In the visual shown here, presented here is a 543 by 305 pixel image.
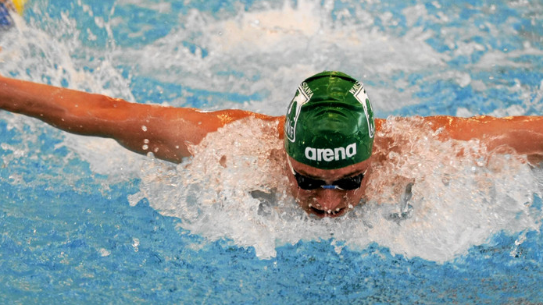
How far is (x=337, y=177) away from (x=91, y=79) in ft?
9.40

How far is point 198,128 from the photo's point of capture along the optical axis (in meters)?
5.85

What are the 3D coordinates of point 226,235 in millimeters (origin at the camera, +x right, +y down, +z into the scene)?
(-177, 328, 6012)

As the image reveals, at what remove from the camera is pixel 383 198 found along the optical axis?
586cm

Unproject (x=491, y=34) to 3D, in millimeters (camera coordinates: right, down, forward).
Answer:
(1253, -672, 8669)

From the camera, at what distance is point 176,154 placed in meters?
5.93

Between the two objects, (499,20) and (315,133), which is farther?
(499,20)

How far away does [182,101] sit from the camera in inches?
302

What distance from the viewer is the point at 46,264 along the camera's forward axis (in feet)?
18.9

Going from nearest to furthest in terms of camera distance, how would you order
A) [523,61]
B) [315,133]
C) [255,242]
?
[315,133]
[255,242]
[523,61]

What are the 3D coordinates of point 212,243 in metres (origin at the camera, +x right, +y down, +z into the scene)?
(-0.23, 0.36, 5.98)

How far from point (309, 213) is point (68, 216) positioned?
1110mm

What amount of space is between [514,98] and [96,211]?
2404 mm

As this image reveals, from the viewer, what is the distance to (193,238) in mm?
6048

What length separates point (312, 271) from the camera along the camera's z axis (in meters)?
5.78

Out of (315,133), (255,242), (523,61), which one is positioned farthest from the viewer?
(523,61)

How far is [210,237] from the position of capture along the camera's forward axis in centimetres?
603

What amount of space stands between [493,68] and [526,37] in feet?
1.87

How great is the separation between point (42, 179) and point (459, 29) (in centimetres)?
307

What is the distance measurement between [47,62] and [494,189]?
283 cm

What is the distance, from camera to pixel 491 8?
912 centimetres

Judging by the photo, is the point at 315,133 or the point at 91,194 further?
the point at 91,194
